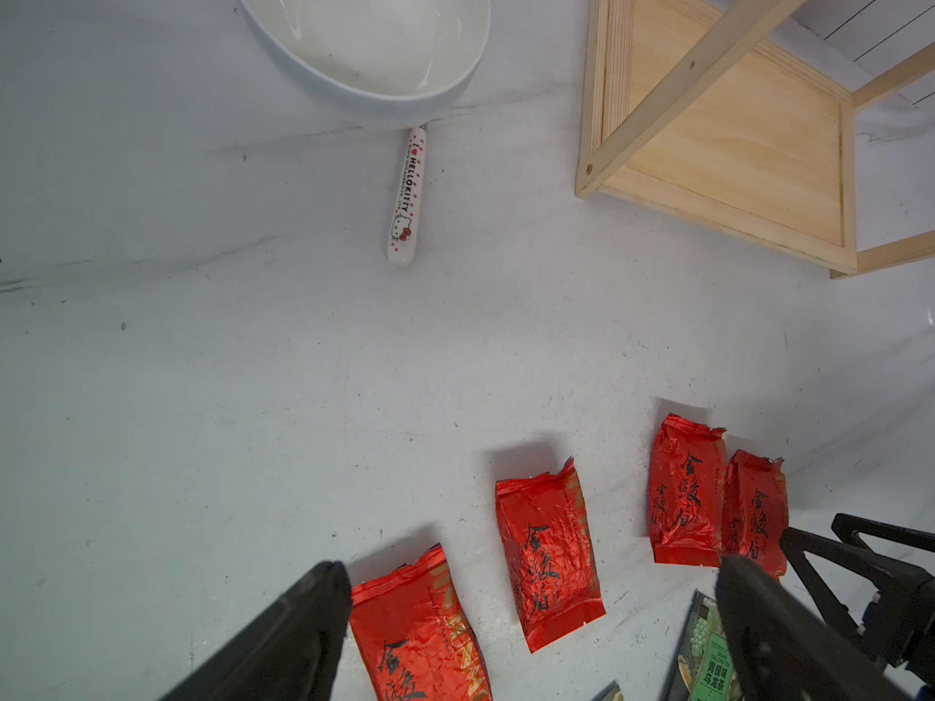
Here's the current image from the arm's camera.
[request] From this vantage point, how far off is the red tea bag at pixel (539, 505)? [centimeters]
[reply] Somewhere near 24 cm.
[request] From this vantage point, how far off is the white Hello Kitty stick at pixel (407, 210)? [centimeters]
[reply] Somewhere near 24 cm.
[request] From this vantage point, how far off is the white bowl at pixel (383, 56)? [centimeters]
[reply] Somewhere near 24 cm.
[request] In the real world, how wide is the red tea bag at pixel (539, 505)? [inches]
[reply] I'd say 2 in.
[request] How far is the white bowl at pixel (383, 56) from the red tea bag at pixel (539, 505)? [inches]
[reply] Roughly 11 in.
